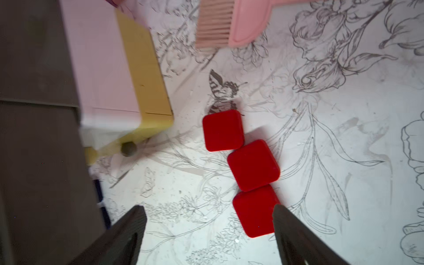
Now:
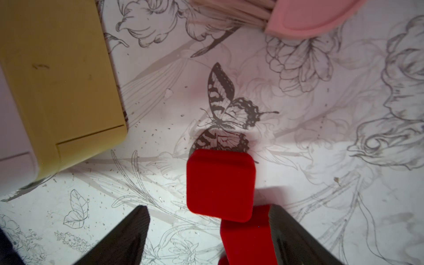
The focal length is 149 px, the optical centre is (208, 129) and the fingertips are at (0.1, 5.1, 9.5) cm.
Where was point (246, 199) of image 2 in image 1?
[237, 134]
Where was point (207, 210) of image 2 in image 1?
[217, 147]
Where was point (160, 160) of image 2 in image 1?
[191, 132]
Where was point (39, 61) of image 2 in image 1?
[141, 83]
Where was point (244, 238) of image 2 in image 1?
[241, 159]
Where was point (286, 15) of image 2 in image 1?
[235, 36]
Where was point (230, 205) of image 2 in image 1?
[229, 139]
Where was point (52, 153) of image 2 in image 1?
[145, 116]
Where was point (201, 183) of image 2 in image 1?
[210, 130]
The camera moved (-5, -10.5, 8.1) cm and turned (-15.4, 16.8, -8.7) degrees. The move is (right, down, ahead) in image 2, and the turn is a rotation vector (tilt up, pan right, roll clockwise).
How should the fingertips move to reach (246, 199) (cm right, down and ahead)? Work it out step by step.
Match in image 1: (237, 134)
Lens distortion: small
Without the rotation = (237, 134) rotated by (15.4, -16.8, 8.7) degrees = (195, 94)
Parallax in y = 94 - 199 = -105 px
Pixels from centre = 94 - 129 = -35 px
Depth = (focal length * move down - pixels from centre * move ahead) / parallax = (149 * (-10.5) - (-35) * 8.1) / (-105) = (-1564.5 - (-283.5)) / (-105) = -1281 / (-105) = 12.2 cm
Right of the camera ~ 3.1 cm
Down from the camera ~ 5.3 cm
From the fingertips = (right, down, depth) - fingertips = (3.1, 5.3, 12.2) - (0.1, 5.1, 9.5) = (3.0, 0.2, 2.7) cm
Between the fingers? no
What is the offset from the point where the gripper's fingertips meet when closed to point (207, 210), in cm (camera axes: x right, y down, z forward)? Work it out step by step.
Match in image 1: (217, 147)
Lens distortion: small
Without the rotation = (217, 147) rotated by (15.4, -16.8, 8.7) degrees = (173, 104)
Parallax in y = 104 - 210 = -106 px
Pixels from centre = 104 - 129 = -25 px
Depth = (focal length * move down - pixels from centre * move ahead) / parallax = (149 * (-10.5) - (-25) * 8.1) / (-106) = (-1564.5 - (-202.5)) / (-106) = -1362 / (-106) = 12.8 cm
Right of the camera ~ -0.1 cm
Down from the camera ~ 6.5 cm
From the fingertips = (right, down, depth) - fingertips = (-0.1, 6.5, 12.8) - (0.1, 5.1, 9.5) = (-0.2, 1.4, 3.3) cm
Between the fingers? no
